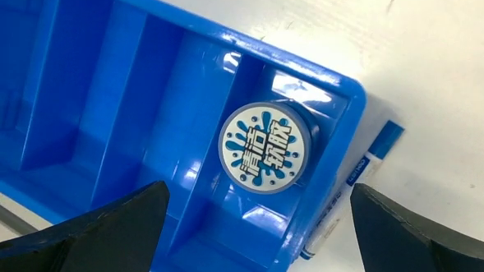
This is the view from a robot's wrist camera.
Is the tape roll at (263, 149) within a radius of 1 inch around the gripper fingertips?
No.
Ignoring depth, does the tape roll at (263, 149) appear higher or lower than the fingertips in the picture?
Higher.
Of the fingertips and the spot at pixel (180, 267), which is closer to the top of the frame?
The fingertips.
